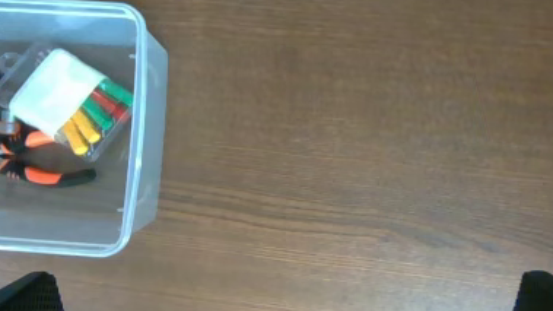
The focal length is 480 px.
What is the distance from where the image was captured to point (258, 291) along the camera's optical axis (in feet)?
1.433

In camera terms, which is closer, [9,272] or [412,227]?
[412,227]

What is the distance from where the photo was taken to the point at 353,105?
430mm

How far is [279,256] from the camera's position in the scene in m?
0.435

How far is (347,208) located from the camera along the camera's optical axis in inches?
16.93

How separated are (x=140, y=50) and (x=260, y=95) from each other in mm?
126

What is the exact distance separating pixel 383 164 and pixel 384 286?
0.109 metres

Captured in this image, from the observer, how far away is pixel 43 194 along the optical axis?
452 millimetres

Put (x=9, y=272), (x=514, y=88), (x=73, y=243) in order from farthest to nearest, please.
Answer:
(x=9, y=272) > (x=514, y=88) > (x=73, y=243)

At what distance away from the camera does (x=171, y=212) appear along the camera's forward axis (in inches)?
17.43

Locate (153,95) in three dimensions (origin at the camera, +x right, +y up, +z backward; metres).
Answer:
(-0.102, 0.050, -0.393)

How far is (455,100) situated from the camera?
42.3 centimetres

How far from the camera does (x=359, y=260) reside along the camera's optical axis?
43.0 cm

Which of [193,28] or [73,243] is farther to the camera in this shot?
[193,28]

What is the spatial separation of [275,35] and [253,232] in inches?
7.18

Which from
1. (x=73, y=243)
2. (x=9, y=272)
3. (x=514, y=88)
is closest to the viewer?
(x=73, y=243)

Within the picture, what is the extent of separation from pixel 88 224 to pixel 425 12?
0.368 metres

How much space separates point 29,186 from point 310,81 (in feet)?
0.929

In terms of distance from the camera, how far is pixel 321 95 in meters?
0.432

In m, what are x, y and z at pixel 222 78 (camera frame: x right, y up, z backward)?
(-0.050, 0.072, -0.439)

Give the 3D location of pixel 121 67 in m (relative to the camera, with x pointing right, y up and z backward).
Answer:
(-0.146, 0.083, -0.446)

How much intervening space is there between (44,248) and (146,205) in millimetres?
84

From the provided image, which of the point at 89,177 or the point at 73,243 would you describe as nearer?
the point at 73,243
